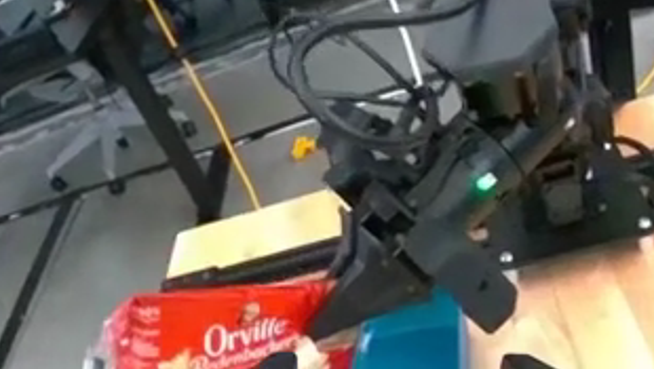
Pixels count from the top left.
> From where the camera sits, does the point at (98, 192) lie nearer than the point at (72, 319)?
nope
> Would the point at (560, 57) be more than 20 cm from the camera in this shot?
yep
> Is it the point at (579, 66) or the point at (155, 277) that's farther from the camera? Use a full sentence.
Of the point at (579, 66) and the point at (155, 277), the more distant from the viewpoint is the point at (155, 277).
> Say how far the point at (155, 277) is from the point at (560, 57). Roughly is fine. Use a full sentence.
Going straight from the point at (155, 277) to the point at (560, 57) covers 196 cm.
